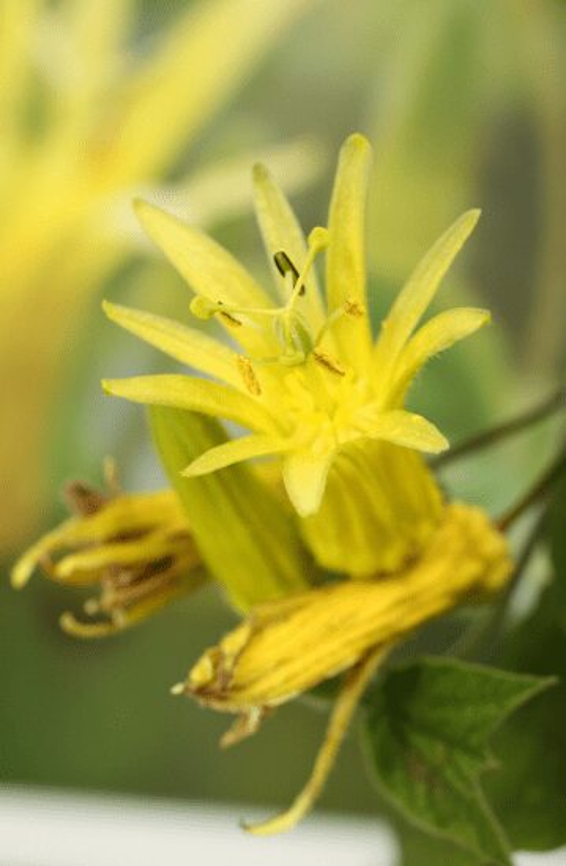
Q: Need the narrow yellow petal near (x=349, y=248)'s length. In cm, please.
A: Around 2.8 centimeters.
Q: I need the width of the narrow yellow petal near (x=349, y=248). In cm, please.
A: Around 0.5 centimeters.
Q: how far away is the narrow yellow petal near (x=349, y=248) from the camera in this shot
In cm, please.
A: Around 21.2 centimeters.
